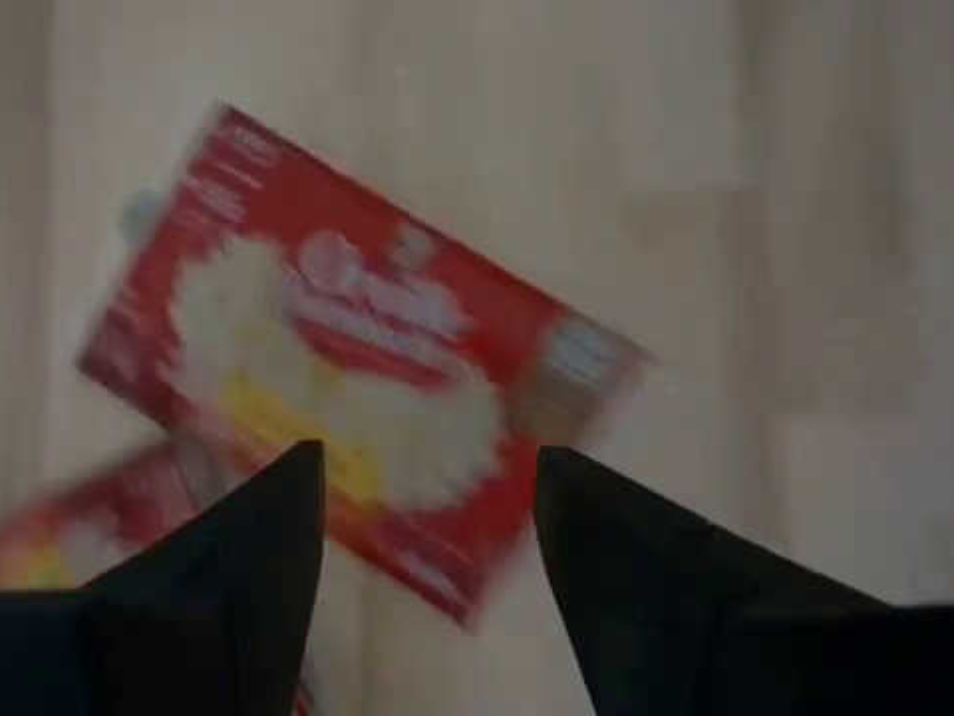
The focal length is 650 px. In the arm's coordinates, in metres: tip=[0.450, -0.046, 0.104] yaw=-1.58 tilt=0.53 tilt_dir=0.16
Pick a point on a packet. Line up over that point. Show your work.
Packet: pixel (358, 358)
Spot straight below the gripper: (444, 478)
Offset right in the image ≈ -0.027 m
Offset up in the image ≈ 0.039 m
Image right, in the arm's axes = (cos(yaw), sin(yaw)) = (cos(-1.58), sin(-1.58)) = (-0.009, -1.000)
Image up, in the arm's axes = (-sin(yaw), cos(yaw)) = (1.000, -0.009)
Move = offset right × image right + offset up × image up = -0.027 × (-0.009, -1.000) + 0.039 × (1.000, -0.009) = (0.039, 0.027) m
Target = tip + move = (0.450, -0.046) + (0.039, 0.027) = (0.489, -0.019) m
Distance to move = √(0.039² + 0.027²) = 0.047 m
Lined up to begin with (within 0.02 m)? 0.047 ≥ 0.02, so no
